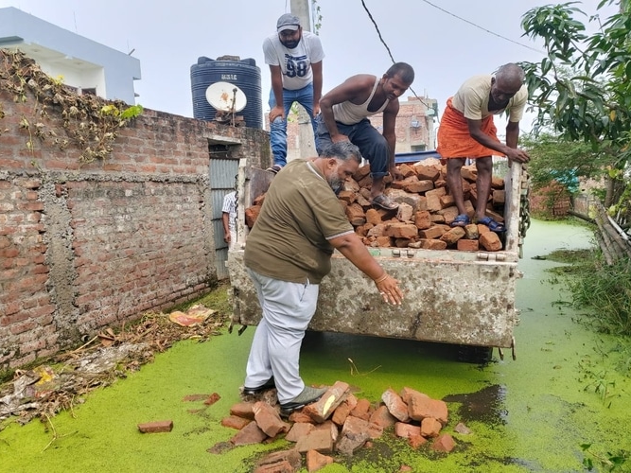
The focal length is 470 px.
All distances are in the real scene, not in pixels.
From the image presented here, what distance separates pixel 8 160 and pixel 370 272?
2838 millimetres

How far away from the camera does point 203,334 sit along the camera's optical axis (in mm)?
4378

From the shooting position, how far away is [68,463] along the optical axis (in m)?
2.47

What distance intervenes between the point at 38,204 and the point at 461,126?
3.37m

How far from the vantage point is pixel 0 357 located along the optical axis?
341 centimetres

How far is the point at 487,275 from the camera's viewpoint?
2.70 meters

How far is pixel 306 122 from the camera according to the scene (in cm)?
615

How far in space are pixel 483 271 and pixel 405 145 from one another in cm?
2711

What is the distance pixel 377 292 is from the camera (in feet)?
9.45

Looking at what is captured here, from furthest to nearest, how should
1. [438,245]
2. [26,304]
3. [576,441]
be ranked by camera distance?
[26,304], [438,245], [576,441]

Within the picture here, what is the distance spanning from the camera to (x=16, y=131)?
354 centimetres

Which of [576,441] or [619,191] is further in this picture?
[619,191]

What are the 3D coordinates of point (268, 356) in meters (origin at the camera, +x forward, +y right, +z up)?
(2.98, -0.30, -0.76)

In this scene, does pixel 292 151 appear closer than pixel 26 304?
No

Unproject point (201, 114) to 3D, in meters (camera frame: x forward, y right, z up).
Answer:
(7.05, -1.71, 1.83)

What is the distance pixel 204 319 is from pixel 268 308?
7.21 feet

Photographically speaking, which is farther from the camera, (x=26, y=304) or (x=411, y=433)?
(x=26, y=304)

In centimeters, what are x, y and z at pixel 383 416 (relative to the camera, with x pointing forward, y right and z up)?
(270, 39, -104)

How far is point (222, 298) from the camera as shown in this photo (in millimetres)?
5604

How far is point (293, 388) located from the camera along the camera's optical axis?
9.19ft

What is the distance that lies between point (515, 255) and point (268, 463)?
177 centimetres

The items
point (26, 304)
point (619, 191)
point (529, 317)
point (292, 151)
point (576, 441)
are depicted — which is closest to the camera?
point (576, 441)

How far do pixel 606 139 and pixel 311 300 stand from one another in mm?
3258
